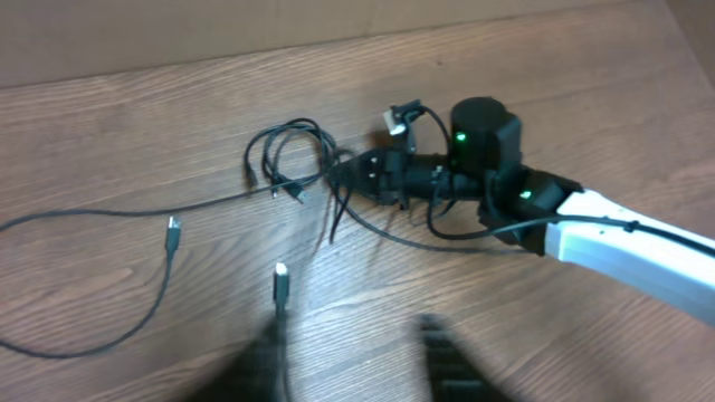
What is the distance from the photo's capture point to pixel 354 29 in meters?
0.562

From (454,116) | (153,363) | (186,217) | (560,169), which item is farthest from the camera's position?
(560,169)

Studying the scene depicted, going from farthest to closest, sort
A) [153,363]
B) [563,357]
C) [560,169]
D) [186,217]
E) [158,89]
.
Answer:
[560,169] > [563,357] > [158,89] > [186,217] > [153,363]

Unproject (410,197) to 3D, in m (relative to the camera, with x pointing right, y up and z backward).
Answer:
(0.065, 0.006, -0.455)

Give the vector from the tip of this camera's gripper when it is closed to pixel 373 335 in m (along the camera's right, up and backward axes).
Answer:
(0.021, -0.142, -0.380)

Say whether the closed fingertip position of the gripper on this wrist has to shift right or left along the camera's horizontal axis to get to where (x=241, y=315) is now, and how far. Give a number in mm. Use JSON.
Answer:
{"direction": "left", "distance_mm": 142}

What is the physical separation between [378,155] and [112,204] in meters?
0.331

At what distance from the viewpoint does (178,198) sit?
459mm

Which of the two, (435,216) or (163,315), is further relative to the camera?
(435,216)

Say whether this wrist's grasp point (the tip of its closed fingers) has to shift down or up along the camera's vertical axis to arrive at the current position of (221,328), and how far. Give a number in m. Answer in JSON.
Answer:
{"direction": "down", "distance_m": 0.119}

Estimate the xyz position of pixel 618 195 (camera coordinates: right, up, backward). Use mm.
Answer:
(460, 10, -637)

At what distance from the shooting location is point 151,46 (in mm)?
458

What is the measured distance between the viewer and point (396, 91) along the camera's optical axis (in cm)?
57.8

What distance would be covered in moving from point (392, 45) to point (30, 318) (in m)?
0.602

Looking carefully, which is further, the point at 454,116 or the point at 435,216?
the point at 435,216

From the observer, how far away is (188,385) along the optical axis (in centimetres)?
41.1

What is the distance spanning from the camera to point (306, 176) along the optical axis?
50.5 cm

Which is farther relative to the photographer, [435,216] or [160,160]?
[435,216]

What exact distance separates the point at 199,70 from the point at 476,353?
554 mm

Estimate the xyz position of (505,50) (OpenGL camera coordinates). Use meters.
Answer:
(0.268, 0.275, -0.658)

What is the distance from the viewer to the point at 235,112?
0.505 meters

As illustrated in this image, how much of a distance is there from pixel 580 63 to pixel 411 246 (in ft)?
1.696

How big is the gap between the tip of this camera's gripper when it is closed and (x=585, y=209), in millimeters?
336

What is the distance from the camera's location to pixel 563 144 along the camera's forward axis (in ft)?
2.086

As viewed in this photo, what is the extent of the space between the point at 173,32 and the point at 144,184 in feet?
0.634

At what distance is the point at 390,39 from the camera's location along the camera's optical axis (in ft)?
1.968

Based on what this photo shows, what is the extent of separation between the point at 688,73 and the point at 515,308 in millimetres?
687
